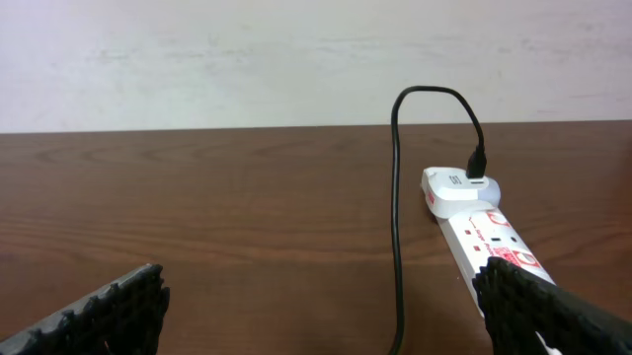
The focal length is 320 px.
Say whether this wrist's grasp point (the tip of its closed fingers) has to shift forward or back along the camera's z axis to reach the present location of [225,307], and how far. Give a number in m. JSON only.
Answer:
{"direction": "forward", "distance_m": 0.189}

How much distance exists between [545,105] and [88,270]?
2.443 ft

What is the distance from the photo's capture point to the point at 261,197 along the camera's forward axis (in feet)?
1.40

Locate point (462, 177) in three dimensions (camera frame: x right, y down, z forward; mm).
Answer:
(158, 2, 336)

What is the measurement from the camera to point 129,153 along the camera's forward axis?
1.842 feet

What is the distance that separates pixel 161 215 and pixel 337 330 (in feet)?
0.88

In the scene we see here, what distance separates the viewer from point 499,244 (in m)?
0.29

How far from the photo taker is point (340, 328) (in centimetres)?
26.0

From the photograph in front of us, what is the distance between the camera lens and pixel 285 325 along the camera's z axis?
26.5 centimetres

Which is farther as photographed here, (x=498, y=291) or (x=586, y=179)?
(x=586, y=179)

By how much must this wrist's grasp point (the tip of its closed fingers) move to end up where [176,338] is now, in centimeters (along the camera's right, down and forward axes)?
(-11.2, 9.9, 16.6)

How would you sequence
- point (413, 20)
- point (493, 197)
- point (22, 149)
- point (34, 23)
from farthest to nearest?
point (22, 149) > point (34, 23) > point (413, 20) > point (493, 197)

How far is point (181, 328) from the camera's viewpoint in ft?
0.88

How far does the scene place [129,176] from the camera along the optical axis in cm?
49.2

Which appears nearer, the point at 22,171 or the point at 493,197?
the point at 493,197

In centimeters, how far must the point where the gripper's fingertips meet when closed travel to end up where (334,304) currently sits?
20.2

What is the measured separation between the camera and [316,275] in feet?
1.01

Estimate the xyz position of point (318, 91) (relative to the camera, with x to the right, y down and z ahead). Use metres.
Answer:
(0.010, -0.156, 0.592)

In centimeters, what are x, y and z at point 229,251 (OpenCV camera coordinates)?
(-8.9, 8.1, 34.2)

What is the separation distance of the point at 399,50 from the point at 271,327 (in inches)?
18.86

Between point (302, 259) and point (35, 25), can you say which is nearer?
point (302, 259)

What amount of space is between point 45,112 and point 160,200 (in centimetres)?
42.8

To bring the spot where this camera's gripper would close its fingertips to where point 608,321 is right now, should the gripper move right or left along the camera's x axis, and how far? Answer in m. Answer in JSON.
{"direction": "right", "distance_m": 0.055}

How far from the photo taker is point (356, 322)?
26.4cm

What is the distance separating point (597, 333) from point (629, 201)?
455 mm

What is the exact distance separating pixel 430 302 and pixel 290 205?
0.646ft

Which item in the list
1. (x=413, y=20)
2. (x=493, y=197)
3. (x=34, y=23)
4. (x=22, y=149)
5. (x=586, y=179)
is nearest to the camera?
(x=493, y=197)
